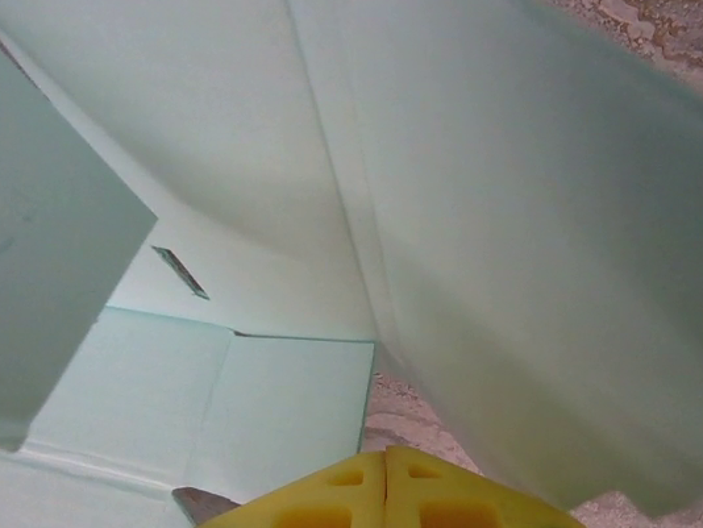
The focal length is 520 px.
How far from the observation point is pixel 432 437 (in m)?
0.181

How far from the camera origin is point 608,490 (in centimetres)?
17.5

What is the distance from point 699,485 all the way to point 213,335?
185 millimetres

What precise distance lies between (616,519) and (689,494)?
0.027 meters

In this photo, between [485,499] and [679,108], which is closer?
[485,499]

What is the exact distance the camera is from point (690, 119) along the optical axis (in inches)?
6.84

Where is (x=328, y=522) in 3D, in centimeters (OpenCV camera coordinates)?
(-0.3, 3.7, 7.2)

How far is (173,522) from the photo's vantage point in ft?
0.626

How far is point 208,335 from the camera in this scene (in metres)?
0.201

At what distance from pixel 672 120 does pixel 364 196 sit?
0.365ft

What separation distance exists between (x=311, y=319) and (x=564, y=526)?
0.453 ft

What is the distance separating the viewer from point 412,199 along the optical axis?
0.186 m

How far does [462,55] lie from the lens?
18.3 centimetres

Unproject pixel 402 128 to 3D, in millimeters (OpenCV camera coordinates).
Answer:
(18, -49, 186)

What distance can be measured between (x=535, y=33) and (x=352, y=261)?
0.104 meters

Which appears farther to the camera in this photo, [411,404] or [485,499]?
[411,404]

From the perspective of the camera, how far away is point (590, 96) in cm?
17.8

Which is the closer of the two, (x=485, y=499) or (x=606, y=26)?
(x=485, y=499)

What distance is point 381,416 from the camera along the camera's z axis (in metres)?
0.184

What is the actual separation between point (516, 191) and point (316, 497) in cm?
13.8

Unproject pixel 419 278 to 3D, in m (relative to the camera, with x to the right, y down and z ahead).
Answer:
(0.025, 0.005, 0.188)
